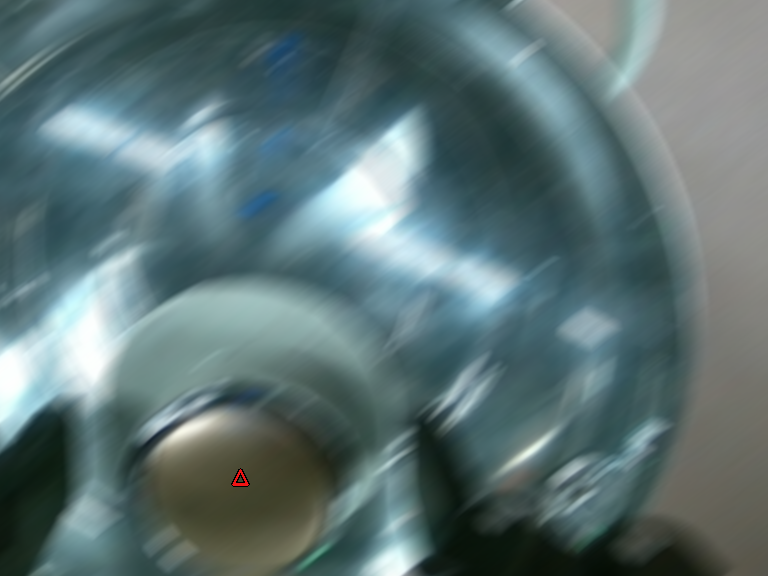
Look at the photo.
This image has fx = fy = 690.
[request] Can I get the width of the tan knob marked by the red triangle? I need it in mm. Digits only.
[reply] 36
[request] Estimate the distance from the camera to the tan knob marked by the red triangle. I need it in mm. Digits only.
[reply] 128
